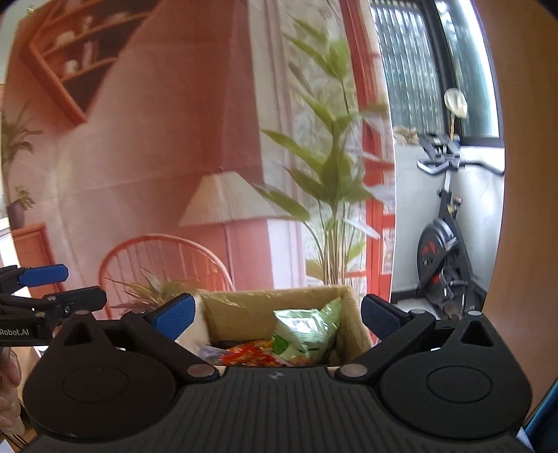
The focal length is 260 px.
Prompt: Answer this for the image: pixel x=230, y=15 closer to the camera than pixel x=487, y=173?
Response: Yes

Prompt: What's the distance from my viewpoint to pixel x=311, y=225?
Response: About 0.667 m

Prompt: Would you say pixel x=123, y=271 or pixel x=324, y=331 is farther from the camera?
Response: Pixel x=123, y=271

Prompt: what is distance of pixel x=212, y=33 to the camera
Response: About 0.494 m

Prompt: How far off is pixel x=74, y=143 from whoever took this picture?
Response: About 0.493 m

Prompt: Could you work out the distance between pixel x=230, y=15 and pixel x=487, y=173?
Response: About 1.361 m

